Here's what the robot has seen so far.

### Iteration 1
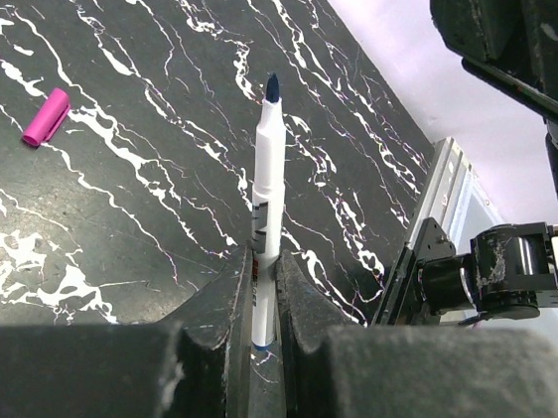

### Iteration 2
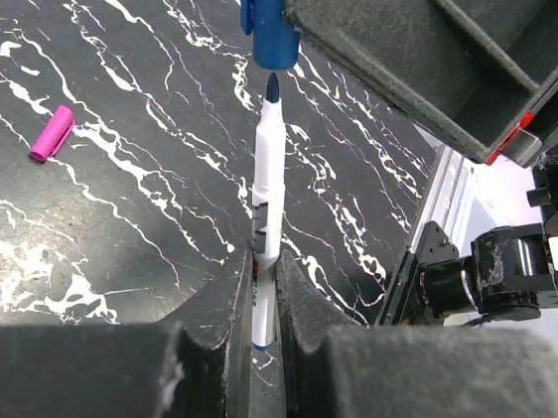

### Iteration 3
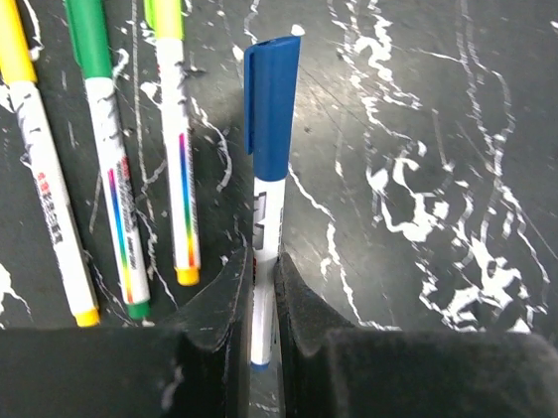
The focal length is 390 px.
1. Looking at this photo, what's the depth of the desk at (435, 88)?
About 6.9 inches from the camera.
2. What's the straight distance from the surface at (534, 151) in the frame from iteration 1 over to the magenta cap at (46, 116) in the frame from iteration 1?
It's about 25.7 inches.
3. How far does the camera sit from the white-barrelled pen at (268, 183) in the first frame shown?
4.6 inches, roughly.
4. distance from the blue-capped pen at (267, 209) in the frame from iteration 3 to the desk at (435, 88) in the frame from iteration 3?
It comes to 4.1 inches.
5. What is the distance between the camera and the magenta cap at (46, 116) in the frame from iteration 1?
Roughly 9.7 inches from the viewpoint.
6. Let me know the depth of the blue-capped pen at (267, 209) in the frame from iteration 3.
Its depth is about 4.9 inches.
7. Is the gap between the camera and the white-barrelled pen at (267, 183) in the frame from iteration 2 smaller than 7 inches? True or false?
true
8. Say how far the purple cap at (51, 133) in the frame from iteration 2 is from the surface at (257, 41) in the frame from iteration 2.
Close to 9.0 inches.
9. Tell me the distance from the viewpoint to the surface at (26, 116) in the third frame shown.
That's 5.8 inches.
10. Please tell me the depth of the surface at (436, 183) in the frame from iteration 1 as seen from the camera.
The depth is 22.8 inches.
